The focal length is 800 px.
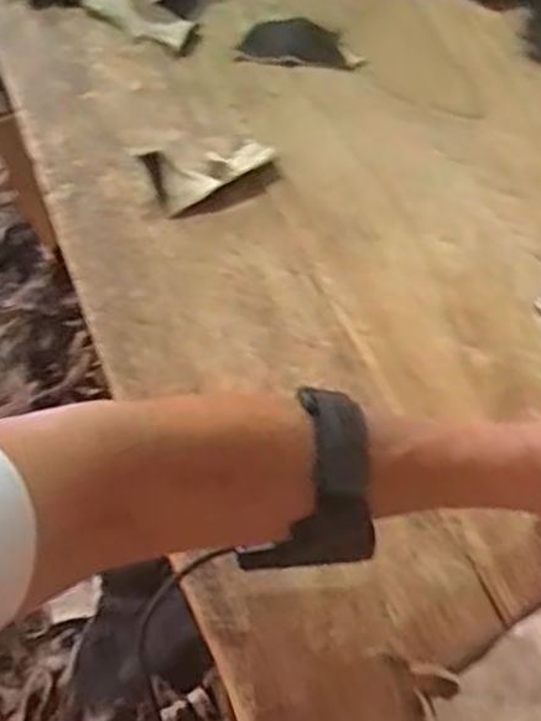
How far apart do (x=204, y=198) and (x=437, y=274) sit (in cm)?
17.9

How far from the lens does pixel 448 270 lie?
0.550 m

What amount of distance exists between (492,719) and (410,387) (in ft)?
0.637

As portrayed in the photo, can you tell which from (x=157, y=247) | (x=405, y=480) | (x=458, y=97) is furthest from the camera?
(x=458, y=97)

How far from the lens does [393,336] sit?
523 mm

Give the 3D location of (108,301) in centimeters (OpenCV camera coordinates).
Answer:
(-10.8, -4.0, 55.2)

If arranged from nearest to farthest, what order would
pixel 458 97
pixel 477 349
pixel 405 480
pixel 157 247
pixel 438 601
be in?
1. pixel 405 480
2. pixel 438 601
3. pixel 477 349
4. pixel 157 247
5. pixel 458 97

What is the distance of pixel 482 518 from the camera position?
0.451 m

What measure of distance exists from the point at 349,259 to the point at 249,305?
3.04 inches

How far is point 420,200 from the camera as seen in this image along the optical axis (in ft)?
1.904

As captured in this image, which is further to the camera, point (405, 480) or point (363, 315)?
point (363, 315)

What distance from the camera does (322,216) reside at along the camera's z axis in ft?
1.887

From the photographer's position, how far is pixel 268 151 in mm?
598

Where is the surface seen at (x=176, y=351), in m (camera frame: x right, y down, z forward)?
(-0.061, -0.007, 0.537)

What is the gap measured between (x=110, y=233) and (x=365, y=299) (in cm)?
19.3

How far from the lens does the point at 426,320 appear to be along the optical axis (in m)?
0.527

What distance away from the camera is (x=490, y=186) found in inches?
23.13

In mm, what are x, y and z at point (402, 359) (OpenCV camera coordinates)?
(86, -1, 514)

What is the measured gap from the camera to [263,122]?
2.034ft

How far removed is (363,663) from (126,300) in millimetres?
278

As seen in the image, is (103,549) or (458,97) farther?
(458,97)

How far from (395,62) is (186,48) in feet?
0.593

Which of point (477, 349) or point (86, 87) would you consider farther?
point (86, 87)
